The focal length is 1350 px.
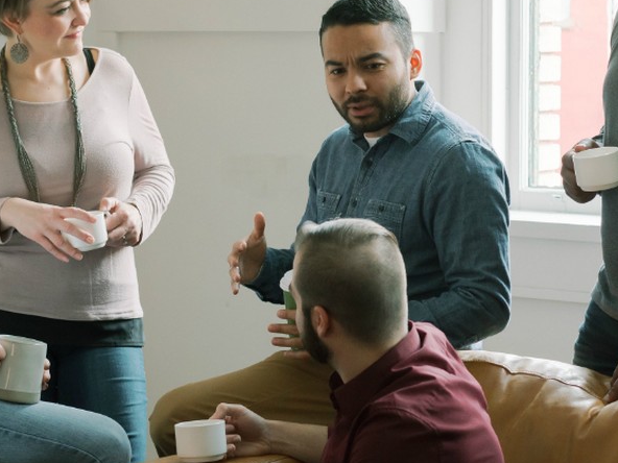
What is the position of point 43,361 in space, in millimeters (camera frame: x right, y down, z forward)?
(-471, 230, 2405)

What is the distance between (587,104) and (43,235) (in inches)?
68.4

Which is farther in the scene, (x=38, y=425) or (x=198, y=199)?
(x=198, y=199)

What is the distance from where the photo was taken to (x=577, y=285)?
3.54 metres

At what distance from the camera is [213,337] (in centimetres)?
390

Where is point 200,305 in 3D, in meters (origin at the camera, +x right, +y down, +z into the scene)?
(-0.31, 0.21, 3.91)

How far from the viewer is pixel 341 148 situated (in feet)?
9.04

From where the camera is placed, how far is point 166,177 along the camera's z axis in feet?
9.86

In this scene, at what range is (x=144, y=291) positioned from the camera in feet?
13.2

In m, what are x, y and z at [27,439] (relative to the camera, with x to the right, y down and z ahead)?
(-0.49, 0.36, 2.35)

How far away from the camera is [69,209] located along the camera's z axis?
8.63 feet

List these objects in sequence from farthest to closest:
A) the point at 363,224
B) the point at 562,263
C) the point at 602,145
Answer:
the point at 562,263 > the point at 602,145 > the point at 363,224

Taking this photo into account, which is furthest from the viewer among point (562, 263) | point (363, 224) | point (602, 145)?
point (562, 263)

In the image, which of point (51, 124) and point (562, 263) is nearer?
point (51, 124)

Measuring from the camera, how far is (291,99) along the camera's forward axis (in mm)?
3665

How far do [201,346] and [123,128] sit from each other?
3.81 feet

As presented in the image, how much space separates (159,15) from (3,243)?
48.5 inches

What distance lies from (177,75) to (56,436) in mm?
1676

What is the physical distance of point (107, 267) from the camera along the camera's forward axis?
9.30ft

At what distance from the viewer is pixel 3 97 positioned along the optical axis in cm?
278

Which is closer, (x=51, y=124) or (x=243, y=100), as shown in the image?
(x=51, y=124)

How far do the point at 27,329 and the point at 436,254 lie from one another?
2.87 feet

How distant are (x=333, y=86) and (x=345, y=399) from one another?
2.56 ft
